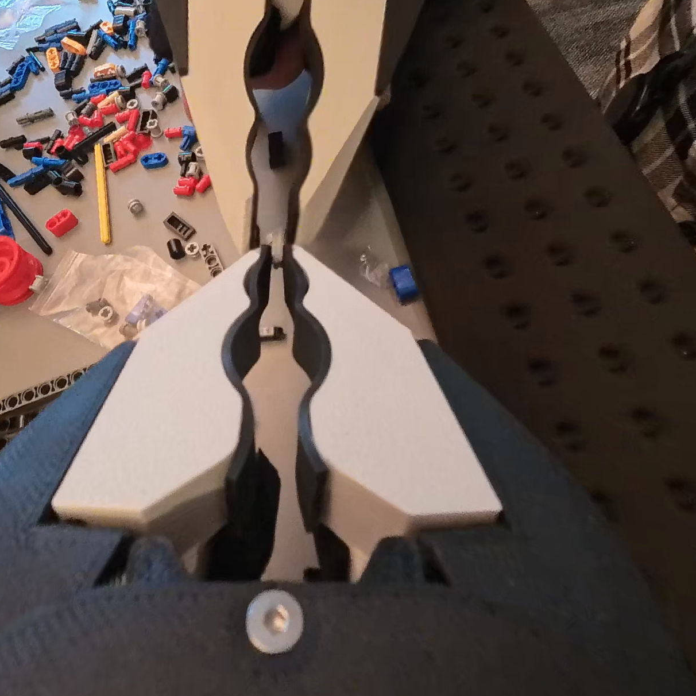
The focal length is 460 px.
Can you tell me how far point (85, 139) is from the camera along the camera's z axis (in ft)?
0.786

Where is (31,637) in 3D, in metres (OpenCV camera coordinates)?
(-0.033, 0.030, 0.047)

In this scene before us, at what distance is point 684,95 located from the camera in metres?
0.199

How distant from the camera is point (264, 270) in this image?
0.121m

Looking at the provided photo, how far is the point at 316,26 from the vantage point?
139 mm

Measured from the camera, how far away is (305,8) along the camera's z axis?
0.457 feet

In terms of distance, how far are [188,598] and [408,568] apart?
0.027 metres

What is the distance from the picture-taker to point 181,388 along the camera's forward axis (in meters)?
0.081

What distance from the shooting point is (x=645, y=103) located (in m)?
0.213

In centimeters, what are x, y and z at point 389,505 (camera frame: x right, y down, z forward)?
(0.5, 2.1, 6.9)

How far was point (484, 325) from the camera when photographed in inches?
7.20

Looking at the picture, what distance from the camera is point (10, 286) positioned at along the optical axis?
8.11 inches

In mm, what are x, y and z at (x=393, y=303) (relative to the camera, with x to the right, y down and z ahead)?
(18, -21, 209)

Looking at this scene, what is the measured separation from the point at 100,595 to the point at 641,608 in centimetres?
6.2

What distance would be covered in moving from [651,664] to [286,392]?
15.2cm
